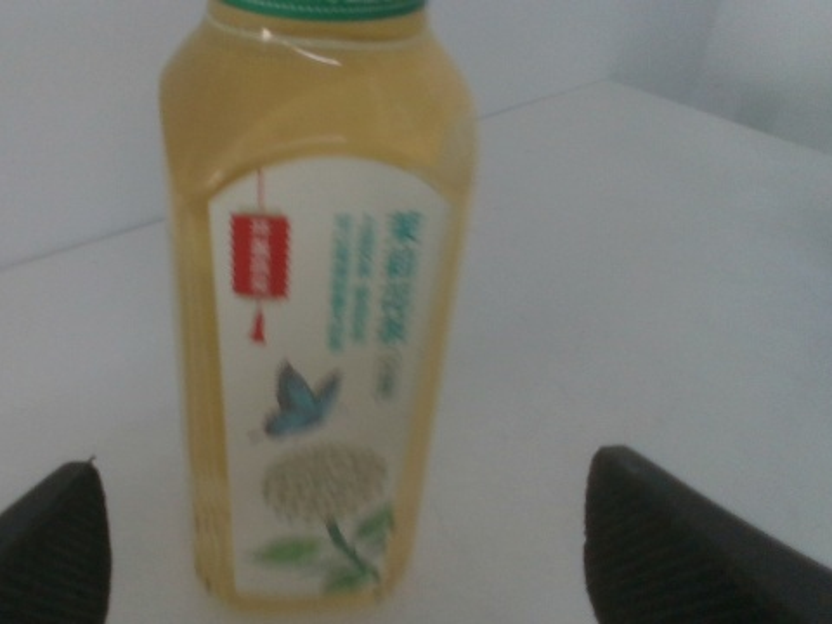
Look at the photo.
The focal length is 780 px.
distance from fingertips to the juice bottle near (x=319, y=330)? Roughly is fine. The fingertips are 4 centimeters from the juice bottle near (x=319, y=330).
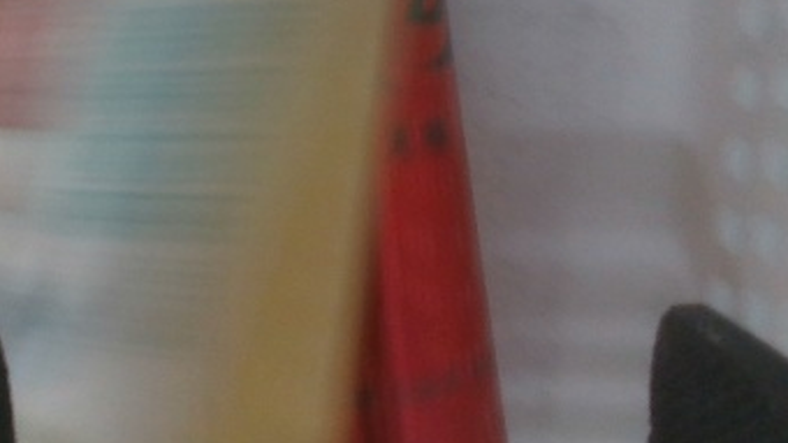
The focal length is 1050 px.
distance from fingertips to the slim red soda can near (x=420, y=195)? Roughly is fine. The fingertips are 9 centimeters from the slim red soda can near (x=420, y=195).
